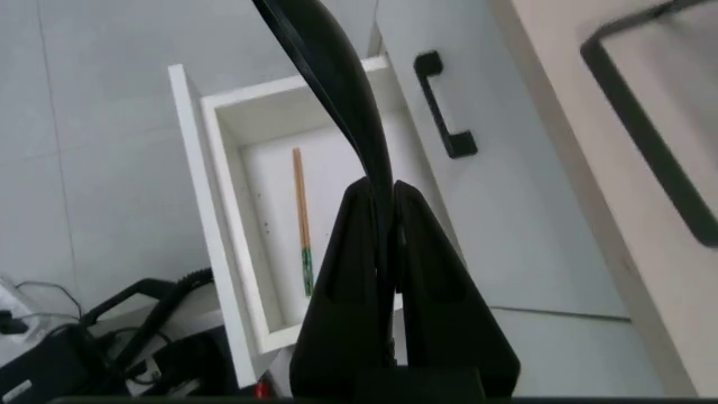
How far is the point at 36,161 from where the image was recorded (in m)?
1.014

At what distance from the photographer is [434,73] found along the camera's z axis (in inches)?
12.98

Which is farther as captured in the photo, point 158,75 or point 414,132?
point 158,75

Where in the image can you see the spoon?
[325, 67]

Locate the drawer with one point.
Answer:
(196, 167)

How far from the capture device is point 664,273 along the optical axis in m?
0.163

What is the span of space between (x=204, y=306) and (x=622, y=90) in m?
0.675

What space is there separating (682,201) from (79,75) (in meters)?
1.338

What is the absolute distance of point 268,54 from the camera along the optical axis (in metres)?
1.016

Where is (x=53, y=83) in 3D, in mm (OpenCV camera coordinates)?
(-859, -351, 1047)

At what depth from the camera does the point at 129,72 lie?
3.400 feet

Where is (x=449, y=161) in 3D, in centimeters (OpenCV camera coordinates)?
(9.9, -4.5, 37.3)

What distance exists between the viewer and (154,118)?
3.314ft

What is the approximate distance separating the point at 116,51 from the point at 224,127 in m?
0.808

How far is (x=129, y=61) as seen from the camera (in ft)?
3.417

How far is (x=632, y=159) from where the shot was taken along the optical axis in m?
0.174

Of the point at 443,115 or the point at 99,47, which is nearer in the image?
the point at 443,115

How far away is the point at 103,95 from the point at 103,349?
738 mm

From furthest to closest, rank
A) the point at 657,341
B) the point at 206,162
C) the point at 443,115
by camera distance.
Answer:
the point at 206,162, the point at 443,115, the point at 657,341
